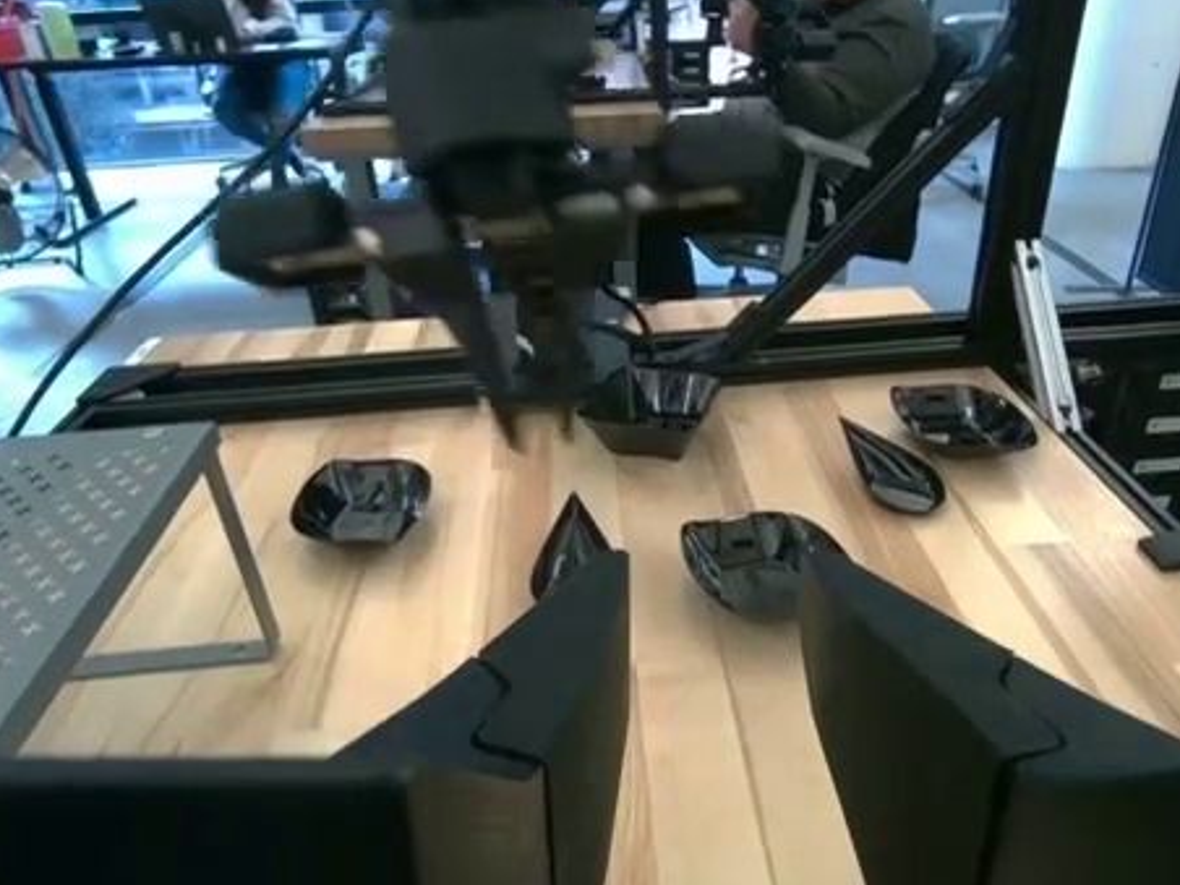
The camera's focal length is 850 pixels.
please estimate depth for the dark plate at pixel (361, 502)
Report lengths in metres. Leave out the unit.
0.531
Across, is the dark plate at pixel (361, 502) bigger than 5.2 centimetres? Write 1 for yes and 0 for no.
1
